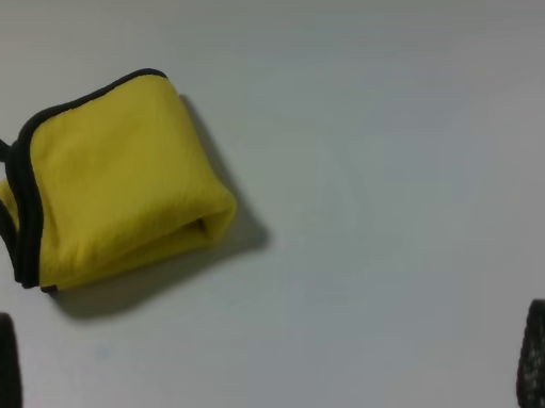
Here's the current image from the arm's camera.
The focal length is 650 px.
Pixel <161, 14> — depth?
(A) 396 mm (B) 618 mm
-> B
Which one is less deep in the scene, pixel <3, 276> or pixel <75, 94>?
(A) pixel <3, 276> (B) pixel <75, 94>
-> A
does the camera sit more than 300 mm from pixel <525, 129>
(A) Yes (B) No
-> A
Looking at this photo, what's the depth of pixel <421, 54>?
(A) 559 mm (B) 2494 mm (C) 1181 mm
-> A
